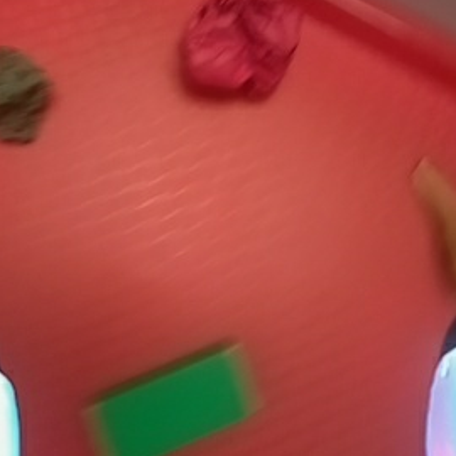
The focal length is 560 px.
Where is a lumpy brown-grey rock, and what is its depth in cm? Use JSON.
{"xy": [12, 93], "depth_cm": 25.1}
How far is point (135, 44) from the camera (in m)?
0.272
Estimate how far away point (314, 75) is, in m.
0.287
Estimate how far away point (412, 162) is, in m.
0.289
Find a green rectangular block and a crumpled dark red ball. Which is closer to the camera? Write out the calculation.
Green rectangular block: at (173, 409), depth: about 24.3 cm
Crumpled dark red ball: at (237, 43), depth: about 27.0 cm
Comparison: 24.3 < 27.0
Closer to the camera: green rectangular block
